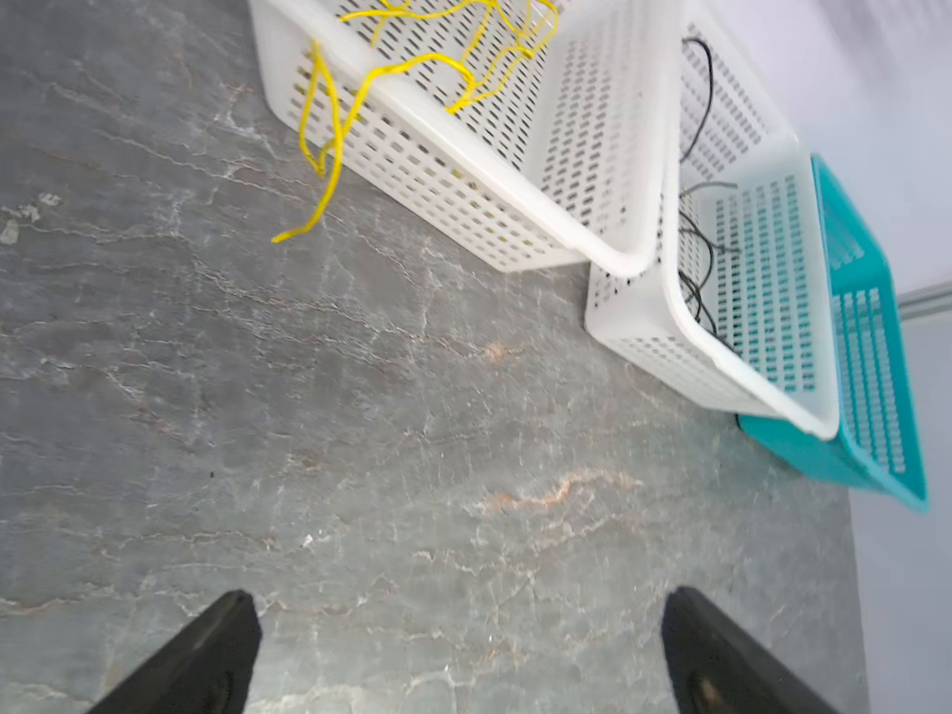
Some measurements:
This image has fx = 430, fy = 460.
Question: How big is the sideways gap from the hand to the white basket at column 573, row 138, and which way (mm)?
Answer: 104 millimetres right

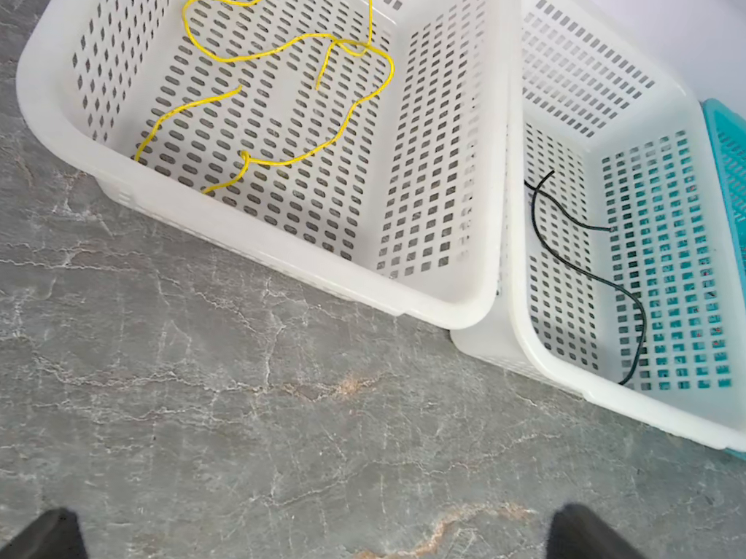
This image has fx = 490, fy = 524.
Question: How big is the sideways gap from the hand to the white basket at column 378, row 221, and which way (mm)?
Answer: 60 millimetres right

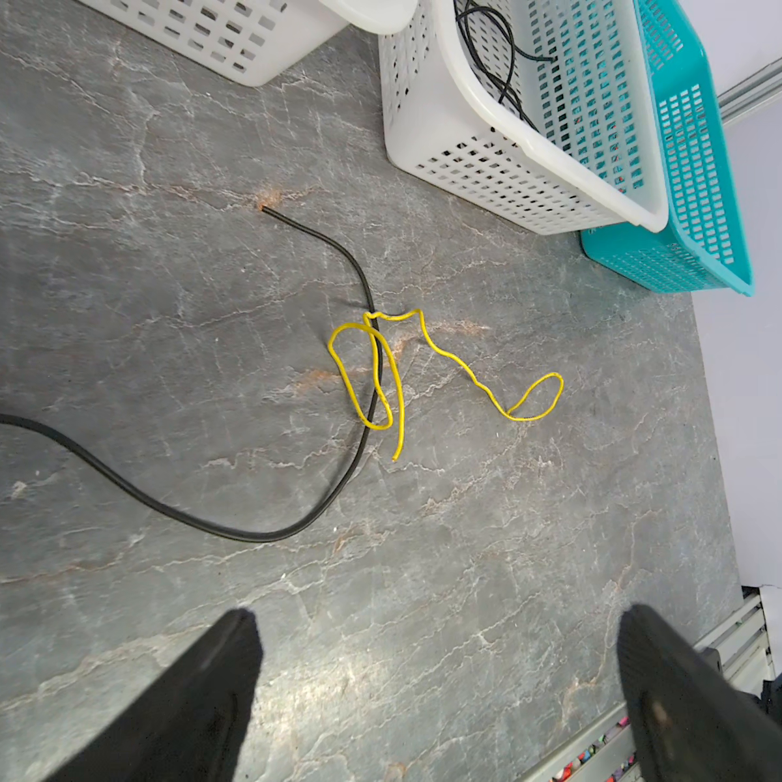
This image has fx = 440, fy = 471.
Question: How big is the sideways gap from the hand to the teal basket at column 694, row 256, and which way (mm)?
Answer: 253 millimetres right

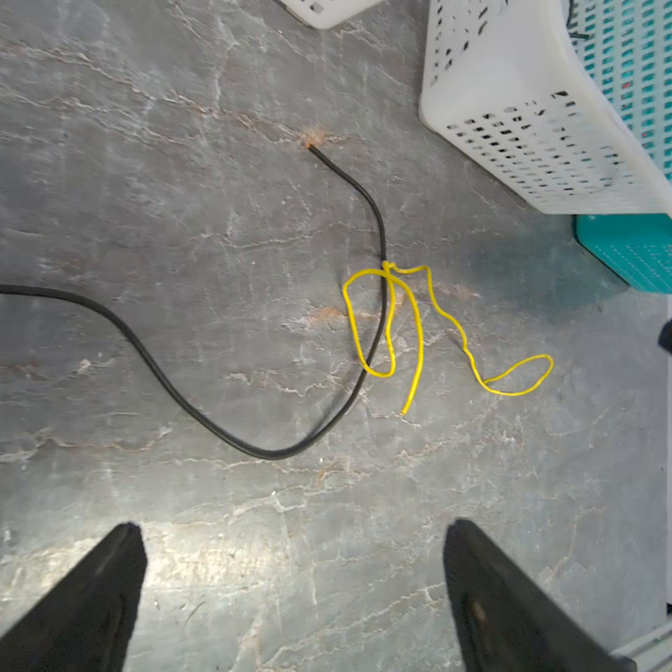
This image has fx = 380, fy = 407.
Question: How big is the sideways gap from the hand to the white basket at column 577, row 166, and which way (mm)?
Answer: 208 millimetres right

